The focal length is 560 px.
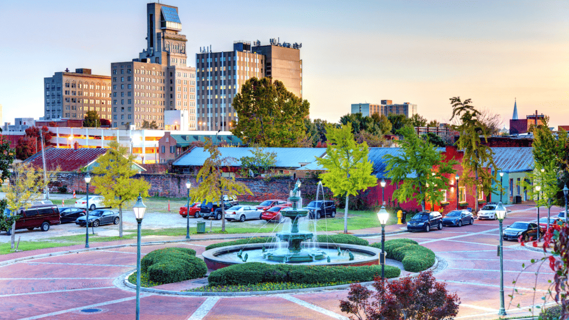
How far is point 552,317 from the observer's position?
13.9m

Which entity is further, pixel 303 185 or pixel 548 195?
pixel 303 185

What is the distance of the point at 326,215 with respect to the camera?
163 ft

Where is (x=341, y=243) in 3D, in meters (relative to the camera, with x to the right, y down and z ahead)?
(3.06, 4.50, 30.34)

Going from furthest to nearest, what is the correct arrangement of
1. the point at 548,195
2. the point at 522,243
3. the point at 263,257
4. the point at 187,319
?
the point at 548,195, the point at 263,257, the point at 187,319, the point at 522,243

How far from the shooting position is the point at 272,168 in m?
69.4

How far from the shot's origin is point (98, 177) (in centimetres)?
3647

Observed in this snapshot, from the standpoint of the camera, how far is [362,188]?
40906 mm

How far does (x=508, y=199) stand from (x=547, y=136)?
15.5 meters

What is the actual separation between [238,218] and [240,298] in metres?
26.9

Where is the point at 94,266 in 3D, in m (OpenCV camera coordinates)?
(-9.16, 5.16, 27.23)

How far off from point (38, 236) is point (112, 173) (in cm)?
709

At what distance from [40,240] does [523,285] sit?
28.7 m

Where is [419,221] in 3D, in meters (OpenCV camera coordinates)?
(9.85, 4.47, 41.09)

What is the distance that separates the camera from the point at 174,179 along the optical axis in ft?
214

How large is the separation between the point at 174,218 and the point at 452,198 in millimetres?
26516

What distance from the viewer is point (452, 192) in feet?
180

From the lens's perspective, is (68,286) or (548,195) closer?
(68,286)

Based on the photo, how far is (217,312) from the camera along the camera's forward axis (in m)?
18.5

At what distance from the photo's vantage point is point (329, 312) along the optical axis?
18.6 m

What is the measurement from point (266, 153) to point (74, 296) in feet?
164

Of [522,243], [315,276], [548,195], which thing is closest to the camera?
[522,243]

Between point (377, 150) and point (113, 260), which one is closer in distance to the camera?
point (113, 260)
